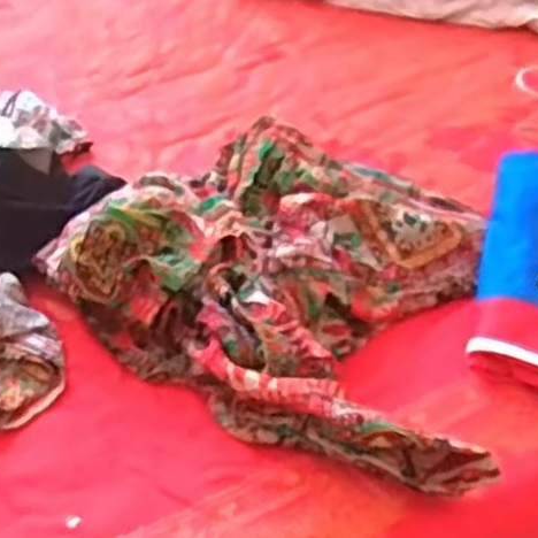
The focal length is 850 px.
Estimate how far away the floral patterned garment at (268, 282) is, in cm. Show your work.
Endpoints: (38, 261), (499, 471)
True size ≈ 41.8 cm
Size in pixels = sqrt((499 - 38)^2 + (471 - 261)^2) = 507 px
Distance from the camera = focal length * true size / size in pixels = 850 * 41.8 / 507 = 70.1 cm
